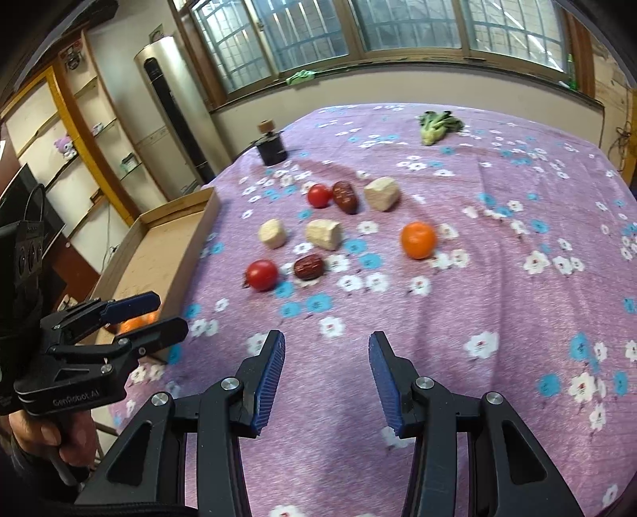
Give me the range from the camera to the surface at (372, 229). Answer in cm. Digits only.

25.6

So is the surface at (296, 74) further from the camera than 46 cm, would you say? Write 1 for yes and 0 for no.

1

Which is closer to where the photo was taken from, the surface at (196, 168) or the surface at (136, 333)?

surface at (136, 333)

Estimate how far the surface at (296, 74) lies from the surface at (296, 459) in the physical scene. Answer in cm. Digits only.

169.9

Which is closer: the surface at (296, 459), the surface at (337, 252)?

surface at (296, 459)

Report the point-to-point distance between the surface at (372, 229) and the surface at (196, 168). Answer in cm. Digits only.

203.1

